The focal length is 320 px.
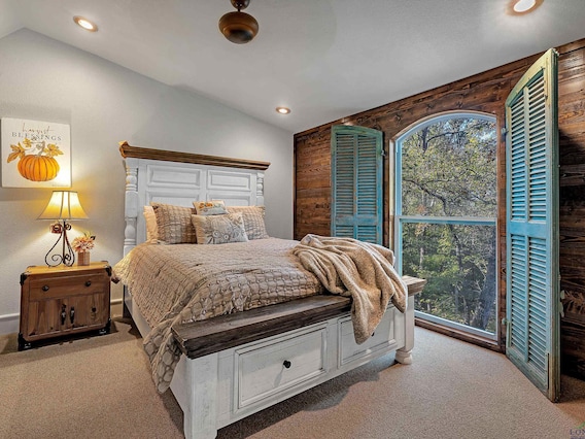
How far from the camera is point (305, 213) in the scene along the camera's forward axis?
4491 mm

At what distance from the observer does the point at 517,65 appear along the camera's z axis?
8.20ft

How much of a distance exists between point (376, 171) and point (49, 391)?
327cm

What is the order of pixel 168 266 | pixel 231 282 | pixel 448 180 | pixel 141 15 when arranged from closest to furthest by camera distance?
pixel 231 282 → pixel 168 266 → pixel 141 15 → pixel 448 180

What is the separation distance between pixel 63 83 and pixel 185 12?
1632 mm

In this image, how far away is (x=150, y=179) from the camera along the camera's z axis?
135 inches

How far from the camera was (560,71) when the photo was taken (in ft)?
7.60

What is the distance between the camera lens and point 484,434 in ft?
5.43

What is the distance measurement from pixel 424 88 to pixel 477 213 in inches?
50.6

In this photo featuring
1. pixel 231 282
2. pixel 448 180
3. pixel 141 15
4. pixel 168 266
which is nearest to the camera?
pixel 231 282

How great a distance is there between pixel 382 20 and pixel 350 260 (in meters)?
1.72

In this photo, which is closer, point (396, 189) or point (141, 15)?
point (141, 15)

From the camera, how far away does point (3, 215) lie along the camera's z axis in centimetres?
287

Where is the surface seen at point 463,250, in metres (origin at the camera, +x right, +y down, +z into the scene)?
(1.63, 0.30, 3.03)

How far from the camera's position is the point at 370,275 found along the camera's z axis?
6.95 feet

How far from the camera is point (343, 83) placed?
3.17 m

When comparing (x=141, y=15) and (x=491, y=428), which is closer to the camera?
(x=491, y=428)

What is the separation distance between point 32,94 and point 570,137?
4.54m

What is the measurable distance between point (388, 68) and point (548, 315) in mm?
2226

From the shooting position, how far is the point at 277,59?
2893 mm

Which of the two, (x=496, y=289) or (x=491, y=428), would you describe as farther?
(x=496, y=289)

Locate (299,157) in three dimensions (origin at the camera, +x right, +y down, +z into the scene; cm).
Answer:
(10, -92, 465)

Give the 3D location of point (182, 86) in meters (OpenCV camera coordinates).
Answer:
(-1.29, -1.56, 3.69)
